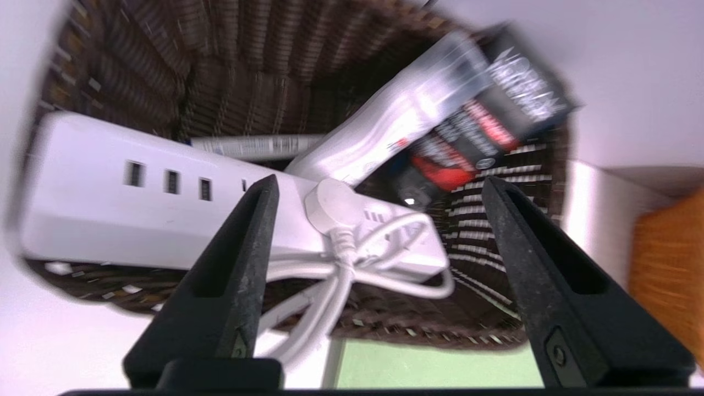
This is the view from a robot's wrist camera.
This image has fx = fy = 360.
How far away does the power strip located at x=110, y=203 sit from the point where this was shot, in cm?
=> 15.3
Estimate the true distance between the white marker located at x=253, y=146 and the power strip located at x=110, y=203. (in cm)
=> 12.9
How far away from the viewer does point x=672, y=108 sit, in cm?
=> 27.1
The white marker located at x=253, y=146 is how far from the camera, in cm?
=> 27.2
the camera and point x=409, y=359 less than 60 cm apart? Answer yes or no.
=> Yes
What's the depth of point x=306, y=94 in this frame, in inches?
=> 12.1
